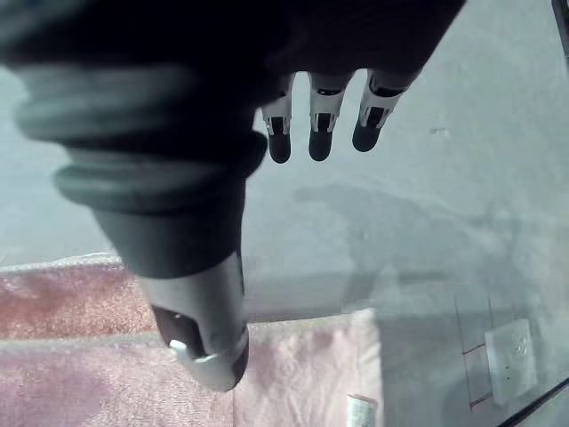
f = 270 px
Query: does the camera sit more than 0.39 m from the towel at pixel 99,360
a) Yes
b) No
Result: b)
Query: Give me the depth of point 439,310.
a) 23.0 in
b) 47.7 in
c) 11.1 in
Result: c)
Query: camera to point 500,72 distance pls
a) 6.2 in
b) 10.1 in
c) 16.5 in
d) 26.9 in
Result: c)
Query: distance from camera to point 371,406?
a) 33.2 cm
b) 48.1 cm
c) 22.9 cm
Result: c)
